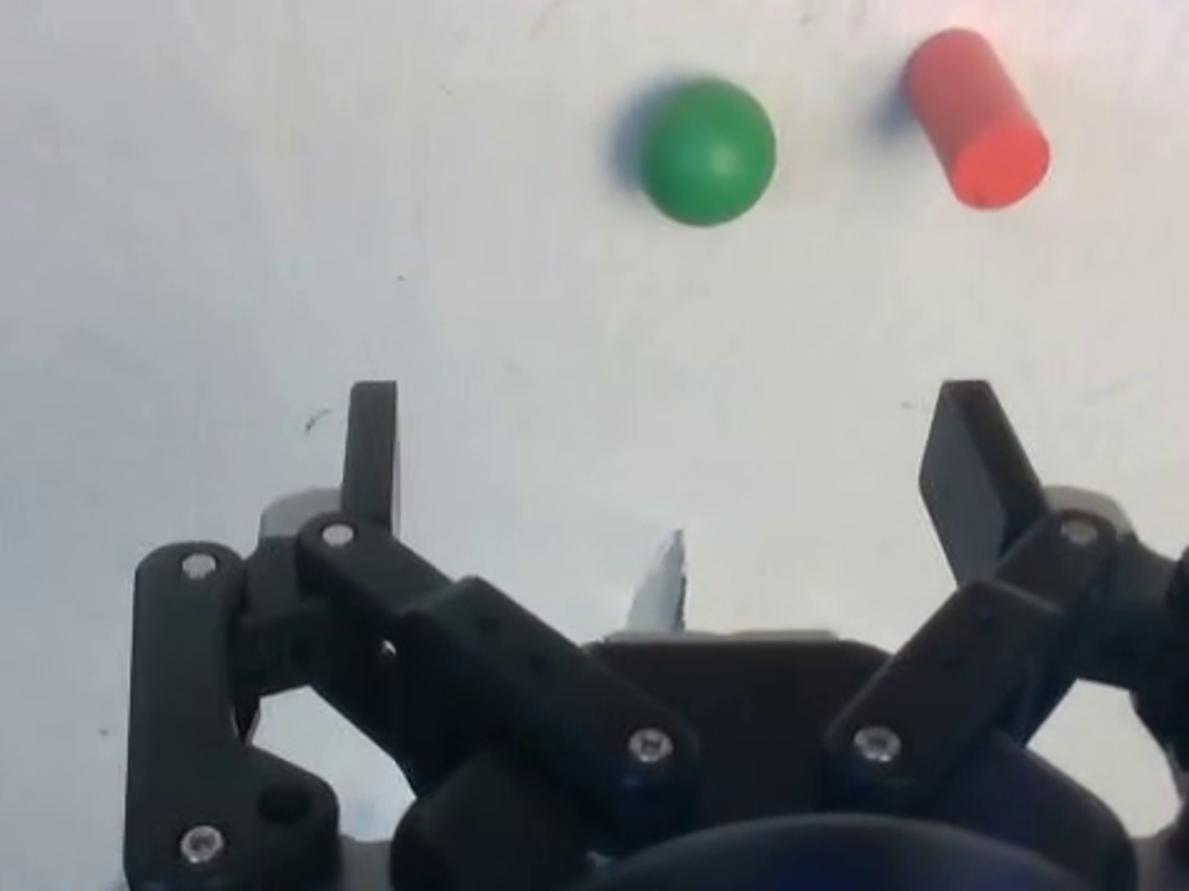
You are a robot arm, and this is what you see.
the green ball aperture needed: 4 cm
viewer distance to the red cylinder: 44 cm
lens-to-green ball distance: 47 cm
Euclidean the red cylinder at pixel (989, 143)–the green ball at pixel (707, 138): 8 cm
